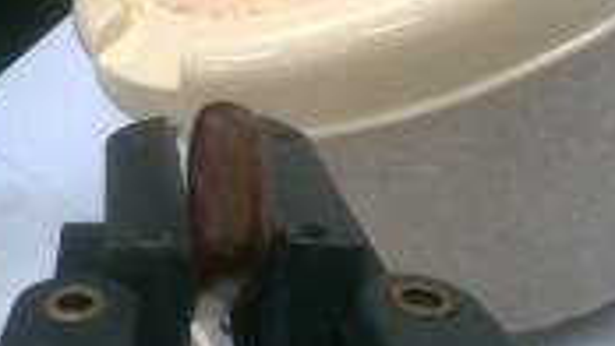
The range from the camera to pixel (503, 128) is 7.7 inches.
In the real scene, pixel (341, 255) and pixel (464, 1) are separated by 3.9 inches, point to point.
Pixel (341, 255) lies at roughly 3.2 inches from the camera.
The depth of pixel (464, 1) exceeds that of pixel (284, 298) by 3.3 inches.
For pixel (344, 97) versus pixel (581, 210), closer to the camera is pixel (344, 97).
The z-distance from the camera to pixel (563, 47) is 6.7 inches.
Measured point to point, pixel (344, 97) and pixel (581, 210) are 3.2 inches apart.
